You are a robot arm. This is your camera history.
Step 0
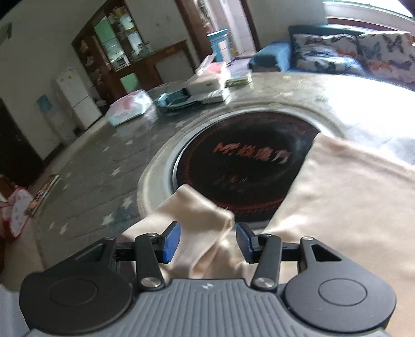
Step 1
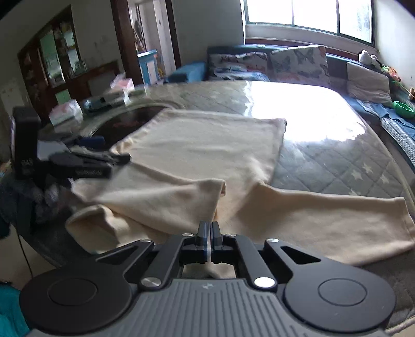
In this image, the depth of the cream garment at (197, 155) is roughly 287 mm.
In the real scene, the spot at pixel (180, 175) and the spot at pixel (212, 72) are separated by 1767 mm, point to point.
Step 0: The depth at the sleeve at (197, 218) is 170 mm.
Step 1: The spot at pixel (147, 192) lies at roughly 213 mm from the camera.
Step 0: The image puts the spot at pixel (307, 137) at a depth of 241 mm.
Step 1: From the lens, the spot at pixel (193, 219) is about 182 mm away.
